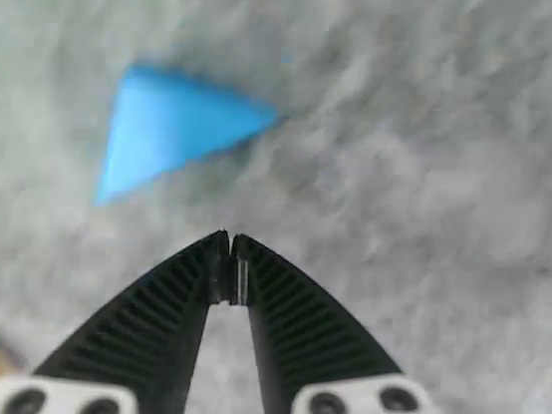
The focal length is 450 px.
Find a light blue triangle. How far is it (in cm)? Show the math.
Position in the image: (171, 128)
Edge pixels: (146, 66), (187, 160)
Apparent span = sqrt((187 - 146)^2 + (160 - 66)^2) = 103 px
Actual span: about 2.5 cm
Distance from the camera = focal length * actual span / apparent span = 450 * 2.5 / 103 = 10.9 cm
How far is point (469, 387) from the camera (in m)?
0.156
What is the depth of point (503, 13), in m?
0.096
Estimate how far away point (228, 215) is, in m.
0.124
